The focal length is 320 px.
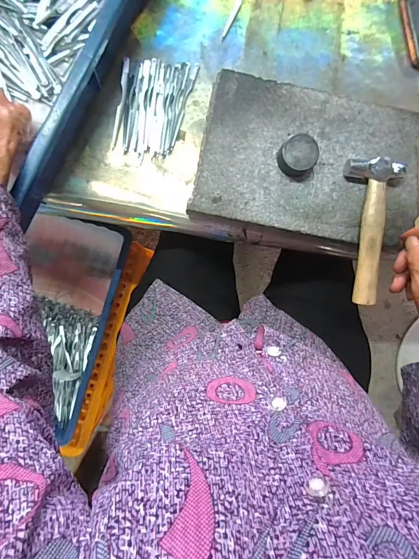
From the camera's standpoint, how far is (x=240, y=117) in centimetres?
34.9

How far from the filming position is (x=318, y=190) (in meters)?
0.356

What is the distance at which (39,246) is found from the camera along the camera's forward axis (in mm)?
661

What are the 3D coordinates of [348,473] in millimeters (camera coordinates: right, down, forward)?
(93, 130, 215)

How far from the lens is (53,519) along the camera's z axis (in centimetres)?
17.4

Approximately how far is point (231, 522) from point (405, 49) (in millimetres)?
552

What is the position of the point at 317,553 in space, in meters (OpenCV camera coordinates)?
(0.052, 0.133, 0.154)

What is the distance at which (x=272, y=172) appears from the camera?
353 millimetres

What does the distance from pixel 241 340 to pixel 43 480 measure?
0.206 metres

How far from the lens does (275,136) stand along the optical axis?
0.352 m

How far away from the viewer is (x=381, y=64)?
0.423 meters

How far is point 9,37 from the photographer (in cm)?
37.2

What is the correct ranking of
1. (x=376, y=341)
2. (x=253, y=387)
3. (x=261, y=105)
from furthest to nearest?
1. (x=376, y=341)
2. (x=261, y=105)
3. (x=253, y=387)

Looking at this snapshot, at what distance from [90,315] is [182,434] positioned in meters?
0.467

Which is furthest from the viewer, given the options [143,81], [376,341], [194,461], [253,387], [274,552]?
[376,341]

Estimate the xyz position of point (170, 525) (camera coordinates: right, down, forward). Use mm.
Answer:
(-21, 132, 169)

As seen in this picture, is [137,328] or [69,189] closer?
[69,189]

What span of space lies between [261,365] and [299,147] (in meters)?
0.222

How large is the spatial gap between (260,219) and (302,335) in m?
0.158

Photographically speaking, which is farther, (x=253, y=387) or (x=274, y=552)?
(x=253, y=387)

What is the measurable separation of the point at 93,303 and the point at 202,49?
1.613 feet

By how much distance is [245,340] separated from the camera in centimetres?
33.0
